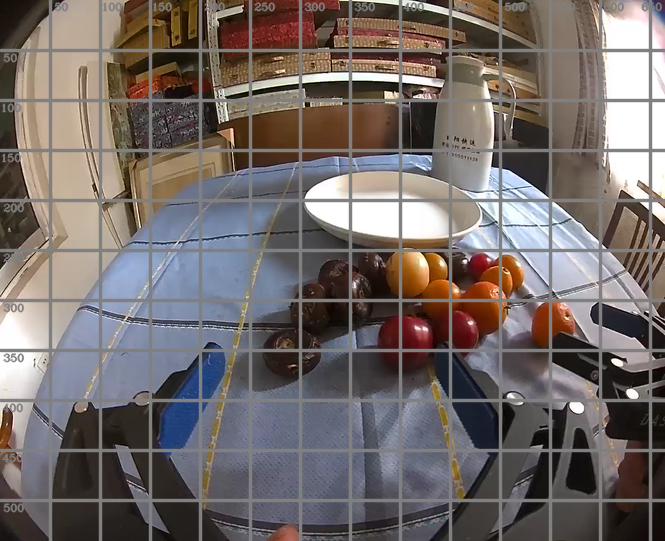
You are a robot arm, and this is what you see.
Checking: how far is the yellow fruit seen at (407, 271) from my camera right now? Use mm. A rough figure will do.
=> 207 mm, roughly.
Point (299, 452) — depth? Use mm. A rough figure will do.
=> 133 mm, roughly.
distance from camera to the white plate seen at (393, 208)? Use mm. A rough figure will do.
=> Around 379 mm.
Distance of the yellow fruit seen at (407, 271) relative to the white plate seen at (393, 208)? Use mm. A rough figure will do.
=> roughly 202 mm
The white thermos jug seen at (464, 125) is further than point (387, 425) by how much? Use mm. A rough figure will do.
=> Just about 247 mm.
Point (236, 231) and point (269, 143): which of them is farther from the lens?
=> Farther: point (269, 143)
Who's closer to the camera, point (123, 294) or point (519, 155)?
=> Pretty sure it's point (123, 294).
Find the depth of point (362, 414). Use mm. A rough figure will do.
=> Roughly 152 mm from the viewpoint.
